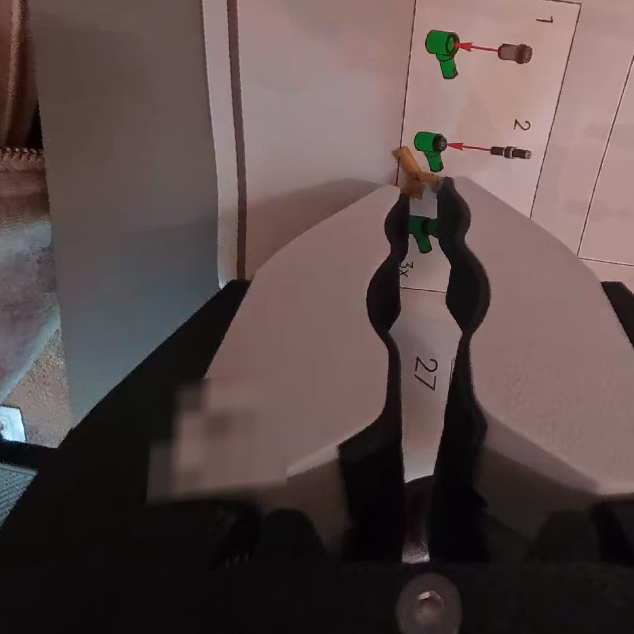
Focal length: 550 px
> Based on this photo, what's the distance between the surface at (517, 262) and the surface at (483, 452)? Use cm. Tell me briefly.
Around 3.8 cm.
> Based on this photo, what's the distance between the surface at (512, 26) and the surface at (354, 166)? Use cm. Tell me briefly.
Around 5.2 cm.
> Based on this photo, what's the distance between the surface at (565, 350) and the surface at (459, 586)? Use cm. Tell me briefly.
Around 3.8 cm.
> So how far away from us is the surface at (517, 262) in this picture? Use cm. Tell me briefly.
The depth is 9.2 cm.
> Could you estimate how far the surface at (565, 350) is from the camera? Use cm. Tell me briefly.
About 7.6 cm from the camera.
